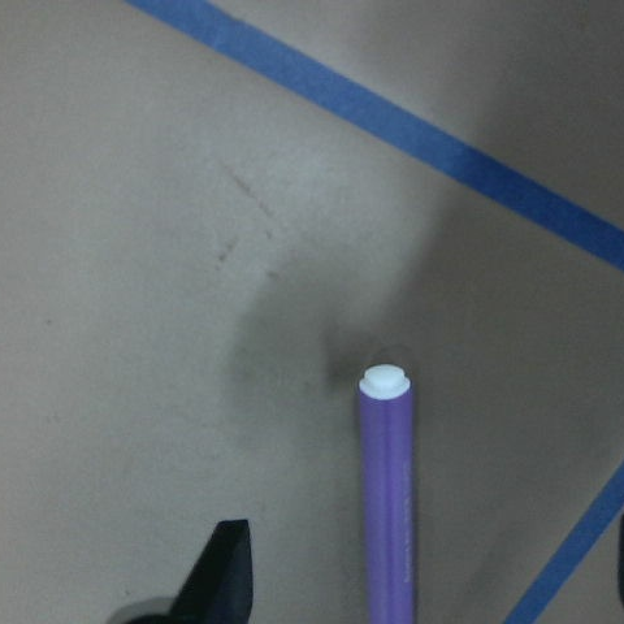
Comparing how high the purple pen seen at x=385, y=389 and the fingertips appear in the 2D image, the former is higher.
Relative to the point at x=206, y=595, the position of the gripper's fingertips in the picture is higher.
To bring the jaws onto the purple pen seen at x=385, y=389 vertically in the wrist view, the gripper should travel 1.3 inches up.
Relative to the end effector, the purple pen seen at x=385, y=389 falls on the left.
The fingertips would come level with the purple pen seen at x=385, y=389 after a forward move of 0.8 inches.
